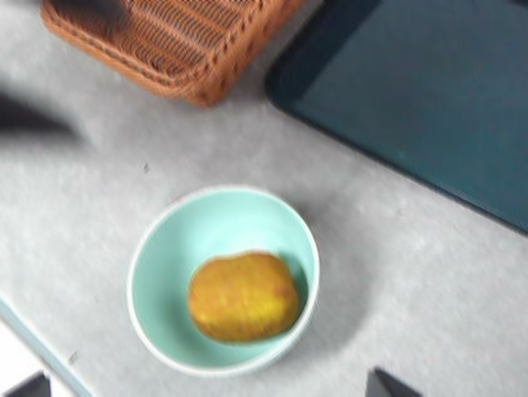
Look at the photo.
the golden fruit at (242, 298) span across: 6.7 centimetres.
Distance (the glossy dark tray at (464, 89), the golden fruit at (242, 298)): 21.4 centimetres.
